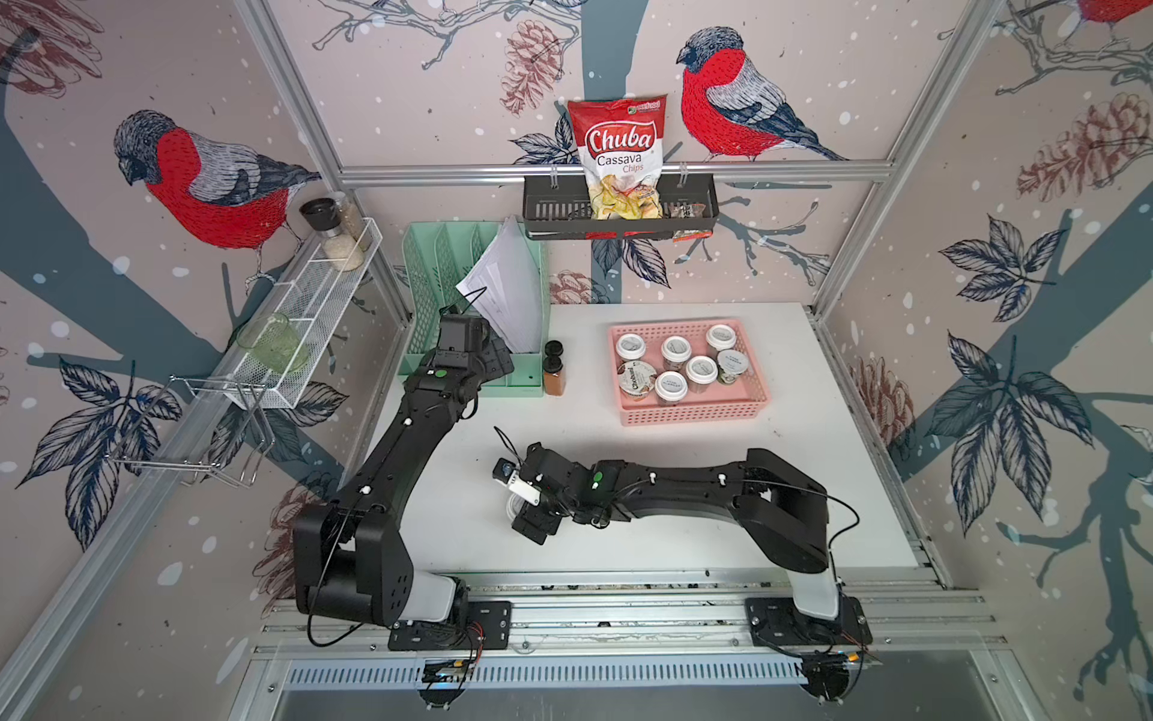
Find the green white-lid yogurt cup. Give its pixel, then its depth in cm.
(732, 363), 103.4 cm
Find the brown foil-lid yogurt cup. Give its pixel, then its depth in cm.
(636, 379), 101.7 cm
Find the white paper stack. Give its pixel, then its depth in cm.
(504, 281), 97.2 cm
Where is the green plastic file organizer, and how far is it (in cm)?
(437, 257), 102.7 cm
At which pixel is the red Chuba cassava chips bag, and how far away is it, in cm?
(622, 186), 87.0 cm
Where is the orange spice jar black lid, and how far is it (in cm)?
(554, 375), 100.0 cm
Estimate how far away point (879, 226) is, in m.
1.026
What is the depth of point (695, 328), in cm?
111.4
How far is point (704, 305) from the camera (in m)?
1.254
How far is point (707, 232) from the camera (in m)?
0.909
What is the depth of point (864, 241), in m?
1.064
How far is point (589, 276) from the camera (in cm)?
121.8
